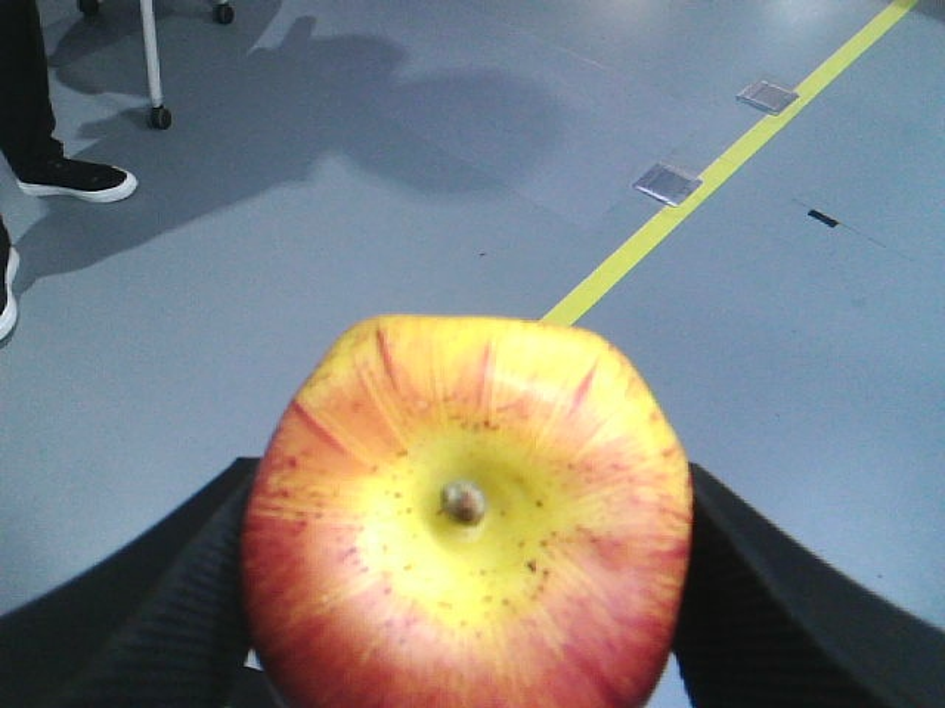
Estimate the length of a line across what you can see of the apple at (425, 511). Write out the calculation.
Physical size: about 6.2 cm
Edges: (247, 511), (690, 511)
Size in the image = 690 - 247 = 443 px
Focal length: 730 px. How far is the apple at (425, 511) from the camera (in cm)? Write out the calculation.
Depth = focal length * physical size / size in the image = 730 * 6.2 / 443 = 10.2 cm
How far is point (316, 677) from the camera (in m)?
0.093
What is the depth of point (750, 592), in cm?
9.0
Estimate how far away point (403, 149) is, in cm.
184.9
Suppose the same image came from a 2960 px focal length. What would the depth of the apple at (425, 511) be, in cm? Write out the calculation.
Depth = focal length * physical size / size in the image = 2960 * 6.2 / 443 = 41.4 cm
